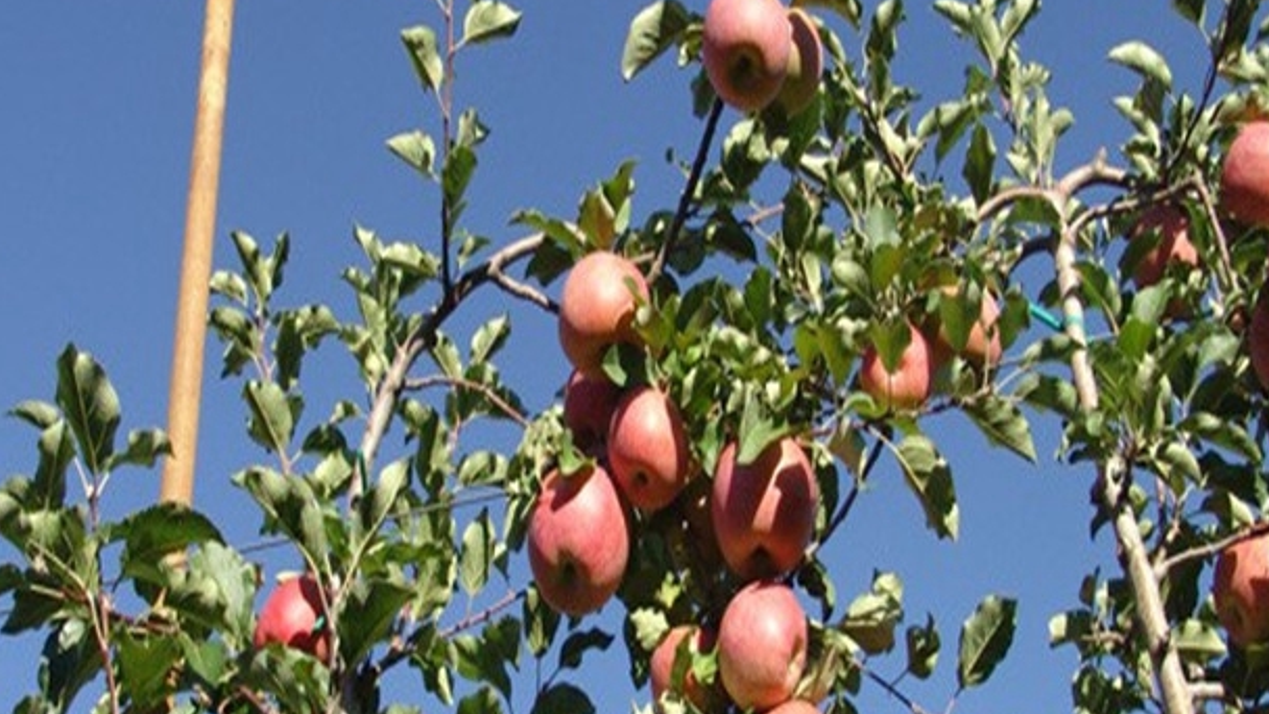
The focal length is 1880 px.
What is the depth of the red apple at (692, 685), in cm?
281.4
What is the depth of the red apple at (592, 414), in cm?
304.5
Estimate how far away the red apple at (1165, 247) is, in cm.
347.9
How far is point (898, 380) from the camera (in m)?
2.887
